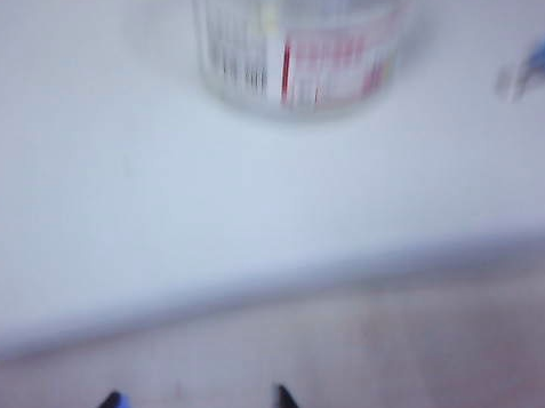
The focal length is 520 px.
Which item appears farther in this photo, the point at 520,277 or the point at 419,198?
the point at 520,277

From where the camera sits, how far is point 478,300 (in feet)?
0.745

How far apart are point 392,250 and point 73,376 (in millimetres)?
129

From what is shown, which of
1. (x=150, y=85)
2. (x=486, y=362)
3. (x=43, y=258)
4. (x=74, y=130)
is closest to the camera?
(x=43, y=258)

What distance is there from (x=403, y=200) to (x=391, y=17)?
7.5cm

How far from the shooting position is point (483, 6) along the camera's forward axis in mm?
311

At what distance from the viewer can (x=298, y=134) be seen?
232 mm

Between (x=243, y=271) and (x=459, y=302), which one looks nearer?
(x=243, y=271)

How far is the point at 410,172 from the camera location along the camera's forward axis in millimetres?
220

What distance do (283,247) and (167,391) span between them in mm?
69

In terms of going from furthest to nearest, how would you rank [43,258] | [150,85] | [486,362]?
[150,85] → [486,362] → [43,258]

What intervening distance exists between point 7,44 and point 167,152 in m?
0.123

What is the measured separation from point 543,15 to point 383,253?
8.10 inches

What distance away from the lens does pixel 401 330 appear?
0.706 ft

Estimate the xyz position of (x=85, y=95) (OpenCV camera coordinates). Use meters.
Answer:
(-0.090, -0.052, 0.245)

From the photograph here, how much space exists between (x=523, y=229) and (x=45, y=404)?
190 millimetres

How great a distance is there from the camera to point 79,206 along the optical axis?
0.200 metres

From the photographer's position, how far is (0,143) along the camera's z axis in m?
0.221

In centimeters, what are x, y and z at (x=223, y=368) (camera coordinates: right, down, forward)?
(-1.9, 6.4, 20.1)

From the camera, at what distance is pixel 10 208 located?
0.198 meters

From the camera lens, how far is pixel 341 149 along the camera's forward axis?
0.745ft

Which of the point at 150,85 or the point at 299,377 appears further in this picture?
the point at 150,85

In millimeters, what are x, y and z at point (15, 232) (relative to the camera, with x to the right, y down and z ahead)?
(-96, 11, 191)
